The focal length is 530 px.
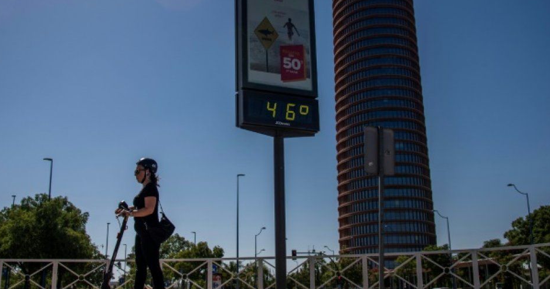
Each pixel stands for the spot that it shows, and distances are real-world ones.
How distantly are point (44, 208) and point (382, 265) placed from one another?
2824 cm

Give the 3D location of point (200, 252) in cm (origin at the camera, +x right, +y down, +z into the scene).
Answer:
(-843, 1224, 6006)

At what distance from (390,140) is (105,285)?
11153mm

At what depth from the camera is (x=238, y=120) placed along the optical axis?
44.4 feet

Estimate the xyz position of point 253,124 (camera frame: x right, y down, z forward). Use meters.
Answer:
(-0.55, -0.51, 13.56)

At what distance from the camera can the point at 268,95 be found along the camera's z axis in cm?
1388

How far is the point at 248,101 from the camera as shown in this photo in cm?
1357

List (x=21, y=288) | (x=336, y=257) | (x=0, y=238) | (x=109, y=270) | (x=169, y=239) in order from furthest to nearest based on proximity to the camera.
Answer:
(x=169, y=239) → (x=21, y=288) → (x=0, y=238) → (x=336, y=257) → (x=109, y=270)

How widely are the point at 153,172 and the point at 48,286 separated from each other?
43842 mm

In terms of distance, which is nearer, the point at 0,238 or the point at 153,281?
the point at 153,281

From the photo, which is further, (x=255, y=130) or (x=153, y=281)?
(x=255, y=130)

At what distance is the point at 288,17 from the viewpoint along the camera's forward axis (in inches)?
578

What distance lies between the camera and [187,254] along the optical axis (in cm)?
6013

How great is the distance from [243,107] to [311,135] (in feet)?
7.09

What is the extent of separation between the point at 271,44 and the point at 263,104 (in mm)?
1736

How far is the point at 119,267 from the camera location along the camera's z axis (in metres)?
19.7

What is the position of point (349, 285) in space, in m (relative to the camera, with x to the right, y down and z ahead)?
(9.17, 17.35, 64.71)

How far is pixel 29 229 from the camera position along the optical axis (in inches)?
1415

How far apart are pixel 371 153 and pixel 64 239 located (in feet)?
91.5

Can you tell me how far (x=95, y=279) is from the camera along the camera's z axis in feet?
150

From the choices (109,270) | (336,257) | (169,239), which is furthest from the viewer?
(169,239)

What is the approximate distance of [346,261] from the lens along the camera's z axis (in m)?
71.8

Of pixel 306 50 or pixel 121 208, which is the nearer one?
pixel 121 208
